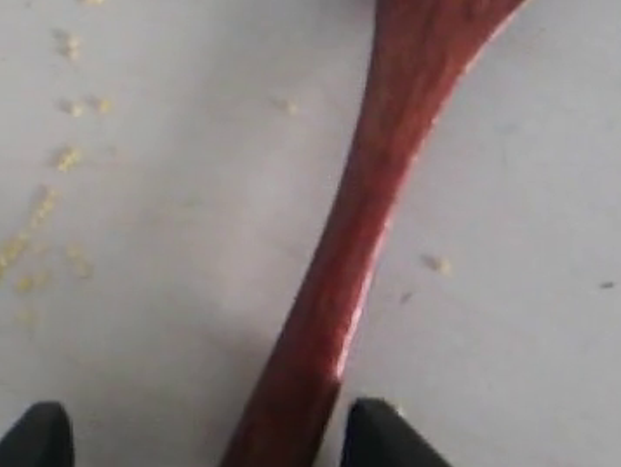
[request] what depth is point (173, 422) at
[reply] 0.130 meters
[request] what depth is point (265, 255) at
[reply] 0.128 meters
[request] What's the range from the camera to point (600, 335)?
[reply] 0.132 meters
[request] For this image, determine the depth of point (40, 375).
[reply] 0.128 meters
